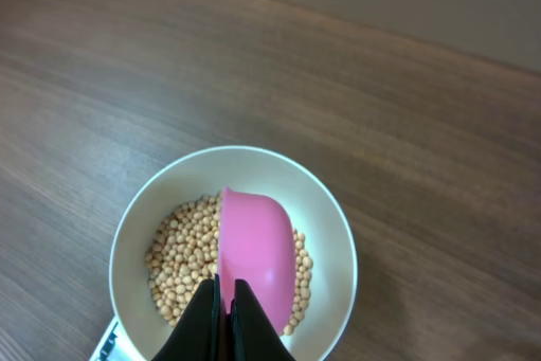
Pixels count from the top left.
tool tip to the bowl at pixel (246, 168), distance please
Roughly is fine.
~19 cm

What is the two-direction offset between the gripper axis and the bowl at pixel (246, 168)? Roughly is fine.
2 cm to the right and 4 cm down

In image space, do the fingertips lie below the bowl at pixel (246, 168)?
yes

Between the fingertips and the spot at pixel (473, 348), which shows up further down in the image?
the spot at pixel (473, 348)

